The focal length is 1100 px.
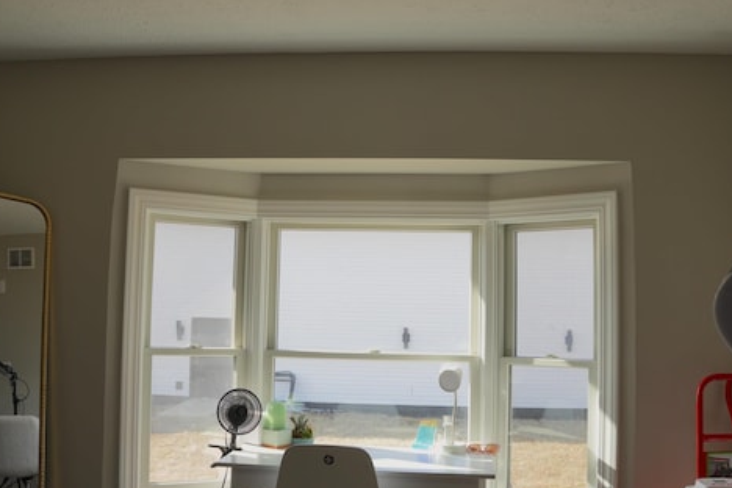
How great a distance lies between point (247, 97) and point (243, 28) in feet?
1.69

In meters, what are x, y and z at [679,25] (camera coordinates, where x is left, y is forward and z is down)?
(-1.34, 4.68, -0.93)

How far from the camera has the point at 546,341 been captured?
18.2ft

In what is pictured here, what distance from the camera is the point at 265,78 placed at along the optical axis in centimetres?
532

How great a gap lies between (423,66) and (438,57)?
0.29 ft

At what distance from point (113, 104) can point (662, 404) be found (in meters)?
2.97

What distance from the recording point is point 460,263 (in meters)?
5.77

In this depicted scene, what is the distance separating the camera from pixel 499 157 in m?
5.16

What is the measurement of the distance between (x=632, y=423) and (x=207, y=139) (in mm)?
2393

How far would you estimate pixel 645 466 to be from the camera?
4.99 meters

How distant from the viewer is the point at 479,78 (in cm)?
520

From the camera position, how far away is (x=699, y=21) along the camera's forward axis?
15.1 ft

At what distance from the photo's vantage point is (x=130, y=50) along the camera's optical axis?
17.3 feet

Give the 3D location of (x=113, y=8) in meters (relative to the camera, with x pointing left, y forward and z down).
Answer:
(1.05, 4.59, -0.98)

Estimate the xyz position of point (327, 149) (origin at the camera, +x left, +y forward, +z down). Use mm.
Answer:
(182, 5250, -451)

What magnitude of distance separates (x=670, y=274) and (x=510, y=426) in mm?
1159

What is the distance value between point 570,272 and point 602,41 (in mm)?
1192

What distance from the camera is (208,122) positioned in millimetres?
5331
